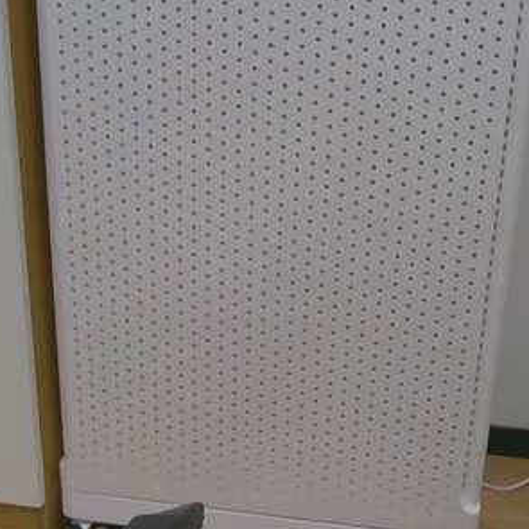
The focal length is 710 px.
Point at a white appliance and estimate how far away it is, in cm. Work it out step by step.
Pixel: (286, 97)
Edges: (52, 239), (510, 239)
Span in pixels = 510 − 52 = 458 px
True span ≈ 54.1 cm
Depth = focal length × true span / span in pixels = 710 × 54.1 / 458 = 83.9 cm
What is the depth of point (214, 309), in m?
0.856
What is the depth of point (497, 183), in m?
0.771
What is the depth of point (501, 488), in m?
1.251
